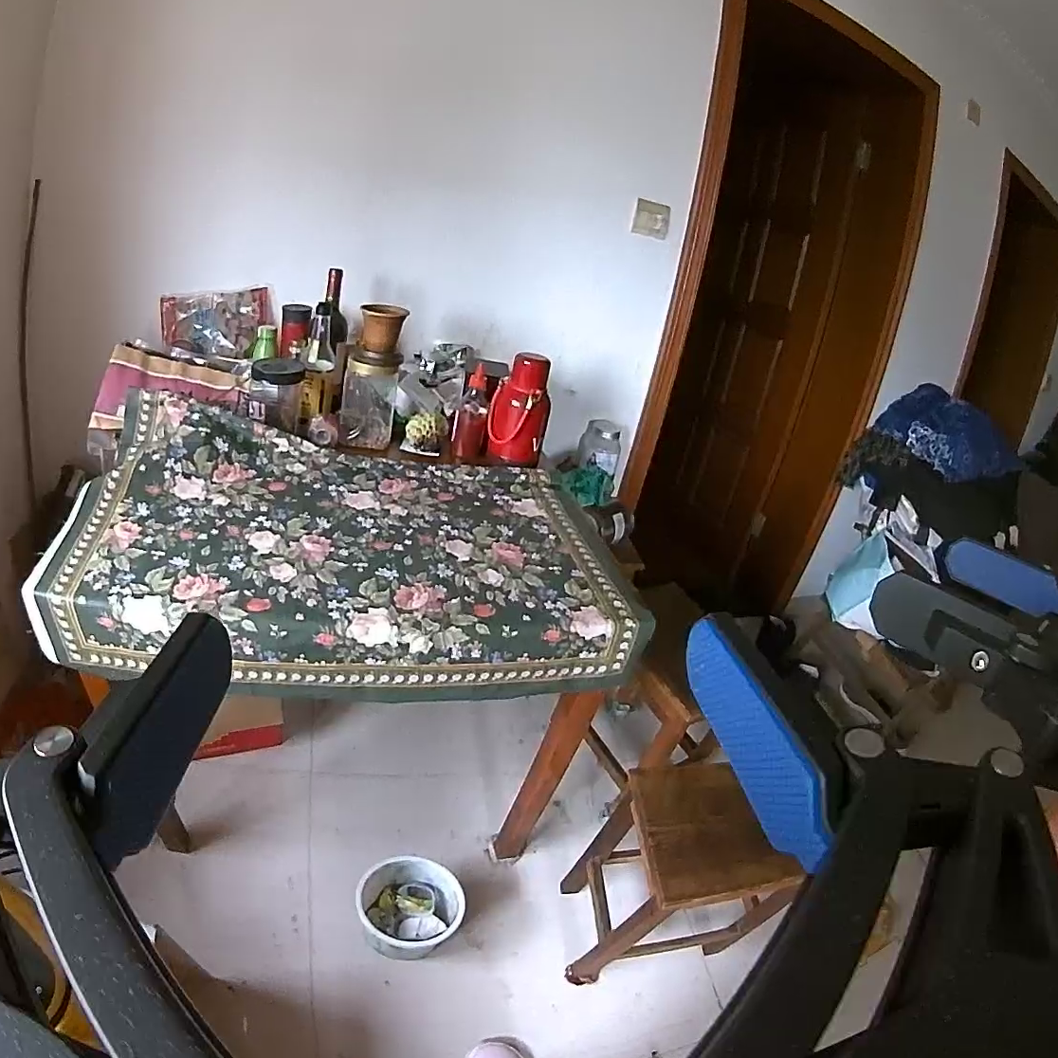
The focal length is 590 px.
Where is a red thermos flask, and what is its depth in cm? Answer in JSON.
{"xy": [520, 408], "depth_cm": 99.5}
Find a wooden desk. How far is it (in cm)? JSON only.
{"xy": [554, 758], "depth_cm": 84.0}
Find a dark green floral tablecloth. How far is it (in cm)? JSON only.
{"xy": [345, 569], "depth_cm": 70.2}
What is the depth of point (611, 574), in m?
0.78
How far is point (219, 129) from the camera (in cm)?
100.4
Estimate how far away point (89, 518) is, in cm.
68.3
